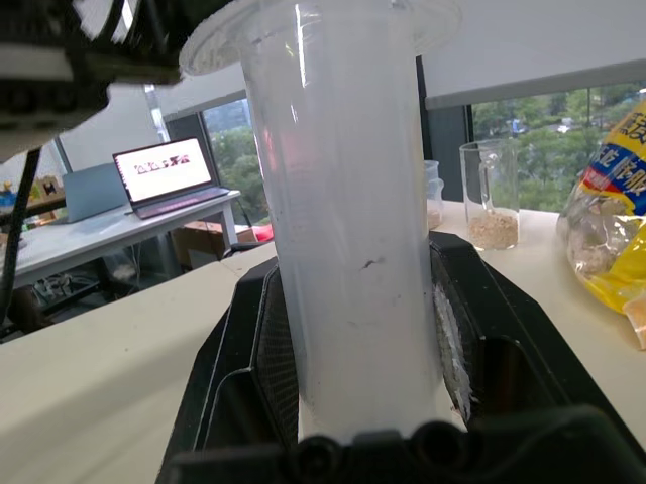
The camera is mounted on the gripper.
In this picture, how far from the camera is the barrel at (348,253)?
Approximately 73 mm.
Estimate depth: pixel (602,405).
Approximately 56 mm.
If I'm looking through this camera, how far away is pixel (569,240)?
Approximately 335 mm.
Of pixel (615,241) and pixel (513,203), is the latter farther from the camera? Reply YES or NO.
YES.
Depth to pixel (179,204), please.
Approximately 1259 mm.
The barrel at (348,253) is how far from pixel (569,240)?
Approximately 334 mm.
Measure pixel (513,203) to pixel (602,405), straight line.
Approximately 425 mm.
